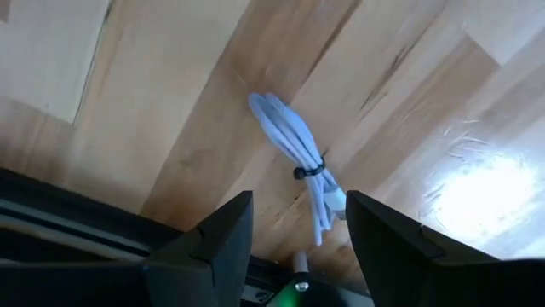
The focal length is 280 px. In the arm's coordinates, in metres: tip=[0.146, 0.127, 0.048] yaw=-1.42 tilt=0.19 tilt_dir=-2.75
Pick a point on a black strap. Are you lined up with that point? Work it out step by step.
Black strap: at (301, 173)
Going straight down, the gripper lands at: (294, 146)
Error right in the image ≈ 0.006 m
Error up in the image ≈ -0.022 m
Image right, in the arm's axes = (cos(yaw), sin(yaw)) = (cos(-1.42), sin(-1.42)) = (0.150, -0.989)
Image up, in the arm's axes = (-sin(yaw), cos(yaw)) = (0.989, 0.150)
Move = error right · image right + error up · image up = 0.006 · (0.150, -0.989) + (-0.022) · (0.989, 0.150) = (-0.021, -0.009) m
New position = tip + move = (0.146, 0.127) + (-0.021, -0.009) = (0.125, 0.118) m
Length of the move = √((-0.021)² + (-0.009)²) = 0.023 m
Lined up (within 0.02 m)? 0.023 ≥ 0.02, so no
